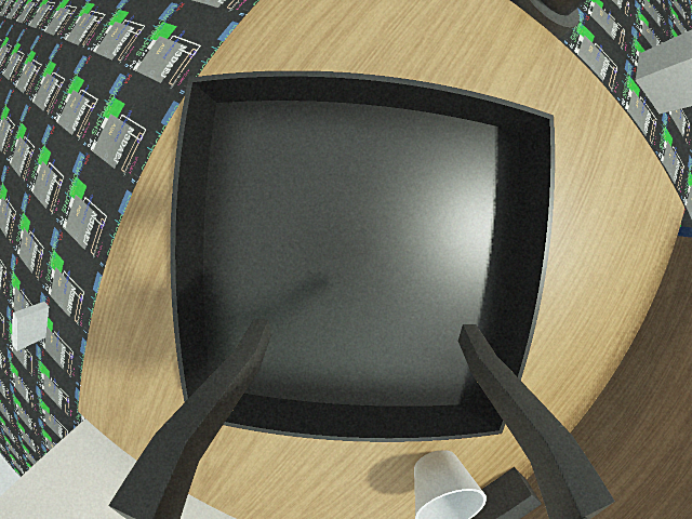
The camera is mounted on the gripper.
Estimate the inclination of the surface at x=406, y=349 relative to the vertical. 90 deg
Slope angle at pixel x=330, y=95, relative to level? 90 deg
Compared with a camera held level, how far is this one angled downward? 82 deg
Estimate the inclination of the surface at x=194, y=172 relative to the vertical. 0 deg
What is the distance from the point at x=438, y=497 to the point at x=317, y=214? 302 mm
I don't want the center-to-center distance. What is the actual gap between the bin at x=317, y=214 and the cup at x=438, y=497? 58 mm
